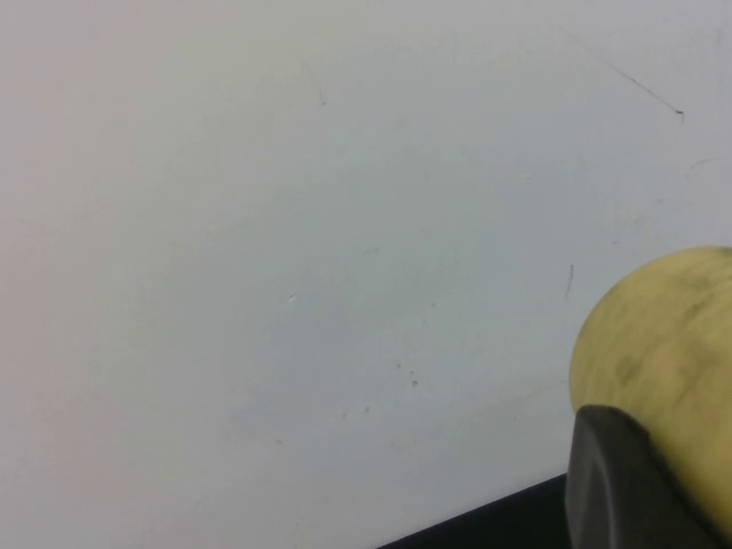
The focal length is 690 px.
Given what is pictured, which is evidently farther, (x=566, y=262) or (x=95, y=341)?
(x=566, y=262)

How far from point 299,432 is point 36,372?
0.192m

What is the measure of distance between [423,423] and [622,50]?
1.063ft

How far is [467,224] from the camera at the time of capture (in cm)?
52.6

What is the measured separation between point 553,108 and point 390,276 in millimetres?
170

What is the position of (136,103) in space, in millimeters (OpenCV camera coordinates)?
(-137, -105, 415)

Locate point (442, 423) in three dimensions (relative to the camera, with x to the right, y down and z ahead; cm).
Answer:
(6.2, 12.0, 58.5)

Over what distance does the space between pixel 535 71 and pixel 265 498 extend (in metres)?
0.377

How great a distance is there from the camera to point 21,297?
0.430m

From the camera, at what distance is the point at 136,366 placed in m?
0.476

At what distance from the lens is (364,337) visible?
532mm

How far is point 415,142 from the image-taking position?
0.486 m

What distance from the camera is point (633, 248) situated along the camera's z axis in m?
0.585

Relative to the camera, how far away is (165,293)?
1.527 ft

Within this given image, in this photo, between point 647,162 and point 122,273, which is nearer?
point 122,273

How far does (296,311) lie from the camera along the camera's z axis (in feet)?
1.662

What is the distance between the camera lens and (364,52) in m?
0.448

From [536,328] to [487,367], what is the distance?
2.09 inches

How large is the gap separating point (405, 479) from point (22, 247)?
347 mm

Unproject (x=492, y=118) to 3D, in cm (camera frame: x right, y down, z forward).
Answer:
(8.8, -11.6, 49.8)

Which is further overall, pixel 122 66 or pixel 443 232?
pixel 443 232
